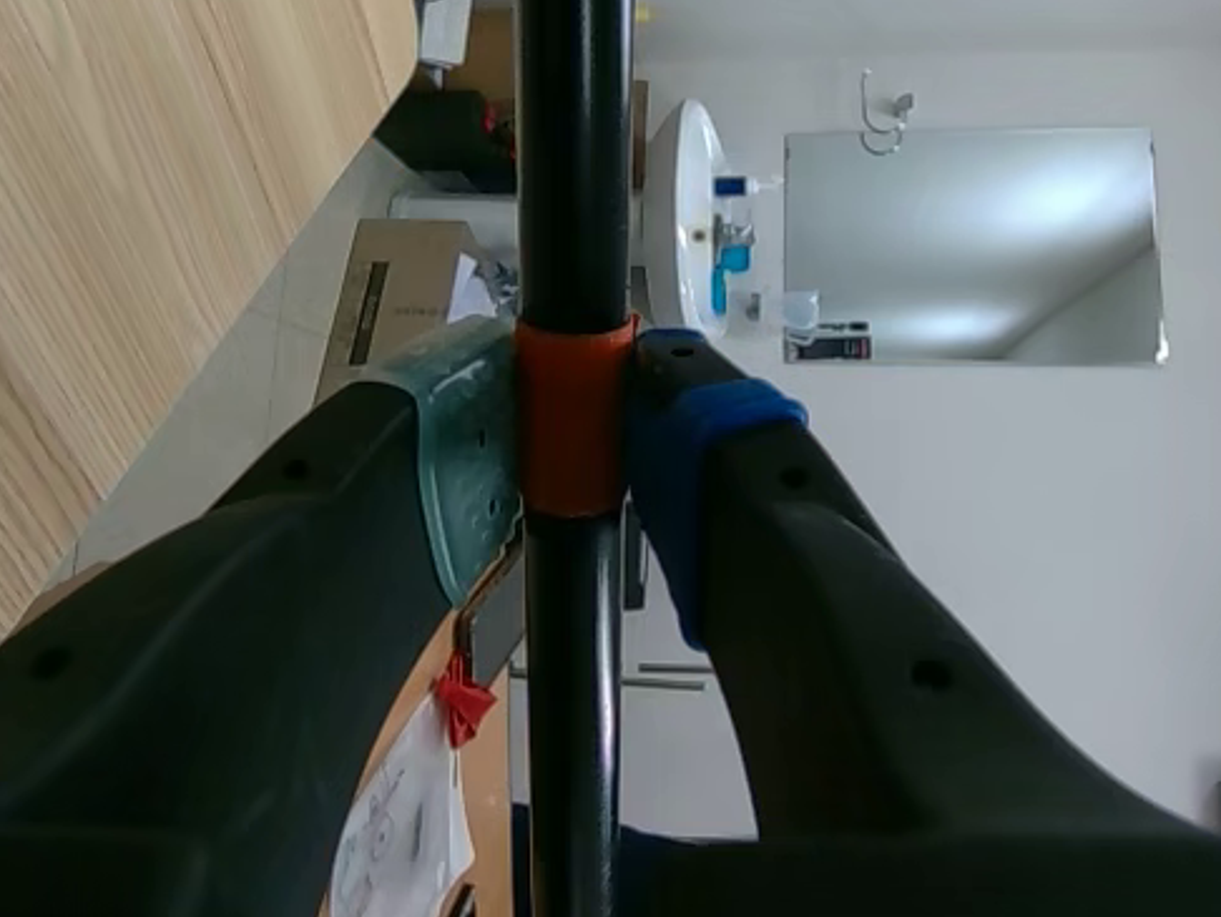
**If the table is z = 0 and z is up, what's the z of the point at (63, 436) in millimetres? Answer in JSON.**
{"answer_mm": 0}

